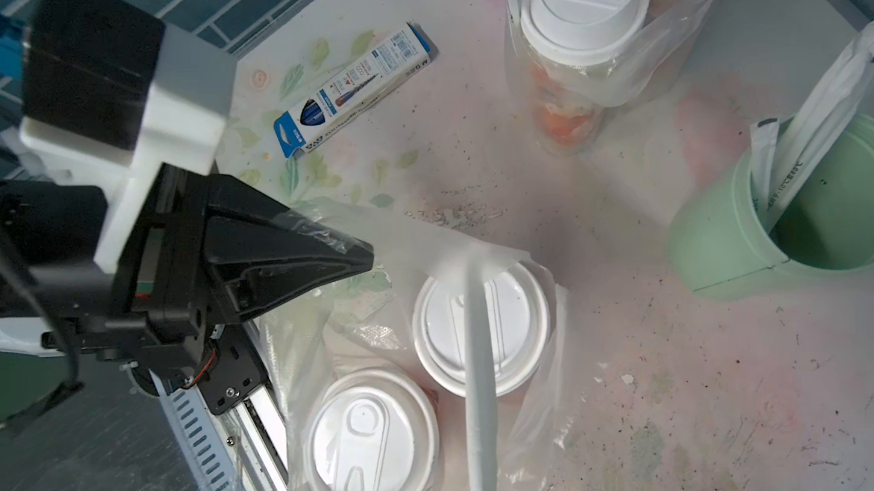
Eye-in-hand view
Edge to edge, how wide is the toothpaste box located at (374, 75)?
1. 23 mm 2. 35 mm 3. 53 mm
3. 53 mm
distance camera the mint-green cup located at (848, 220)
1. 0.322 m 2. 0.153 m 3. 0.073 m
1. 0.322 m
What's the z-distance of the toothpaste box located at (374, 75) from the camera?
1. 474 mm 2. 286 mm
1. 474 mm
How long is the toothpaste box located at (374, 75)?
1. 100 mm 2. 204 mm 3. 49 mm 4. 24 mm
2. 204 mm
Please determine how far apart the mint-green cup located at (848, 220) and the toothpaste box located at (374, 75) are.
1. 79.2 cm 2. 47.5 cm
2. 47.5 cm
